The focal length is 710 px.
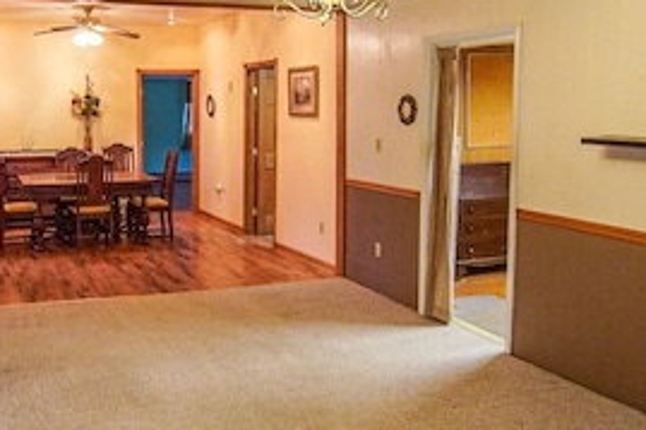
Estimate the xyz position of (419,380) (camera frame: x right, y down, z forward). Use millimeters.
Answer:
(474, 875, 4052)

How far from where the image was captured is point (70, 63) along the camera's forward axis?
8319mm

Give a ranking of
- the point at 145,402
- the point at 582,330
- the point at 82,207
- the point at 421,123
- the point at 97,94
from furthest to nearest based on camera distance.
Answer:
1. the point at 97,94
2. the point at 82,207
3. the point at 421,123
4. the point at 582,330
5. the point at 145,402

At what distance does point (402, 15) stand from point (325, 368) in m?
2.64

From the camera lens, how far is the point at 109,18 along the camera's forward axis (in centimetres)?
787

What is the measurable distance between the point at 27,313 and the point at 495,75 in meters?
4.38

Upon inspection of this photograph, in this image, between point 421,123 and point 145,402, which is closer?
point 145,402

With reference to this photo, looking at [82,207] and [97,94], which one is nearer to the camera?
[82,207]

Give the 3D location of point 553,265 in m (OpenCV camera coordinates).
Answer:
(1.24, 0.27, 4.35)

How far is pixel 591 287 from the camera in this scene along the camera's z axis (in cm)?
412

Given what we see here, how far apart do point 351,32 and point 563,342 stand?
2887 mm

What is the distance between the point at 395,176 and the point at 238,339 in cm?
179

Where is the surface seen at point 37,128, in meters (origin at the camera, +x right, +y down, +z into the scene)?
(-3.51, -1.06, 8.22)

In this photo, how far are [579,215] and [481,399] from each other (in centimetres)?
114

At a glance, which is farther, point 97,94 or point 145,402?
point 97,94

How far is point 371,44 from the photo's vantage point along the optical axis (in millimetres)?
5662

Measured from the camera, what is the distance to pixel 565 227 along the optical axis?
4.27m

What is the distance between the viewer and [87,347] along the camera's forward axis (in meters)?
4.16

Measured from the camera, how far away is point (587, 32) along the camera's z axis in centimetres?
401

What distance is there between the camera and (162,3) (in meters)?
5.31

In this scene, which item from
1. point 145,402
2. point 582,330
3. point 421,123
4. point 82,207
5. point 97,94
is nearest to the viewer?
point 145,402

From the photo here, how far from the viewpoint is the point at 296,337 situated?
4.60m

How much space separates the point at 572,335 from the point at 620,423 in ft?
2.01
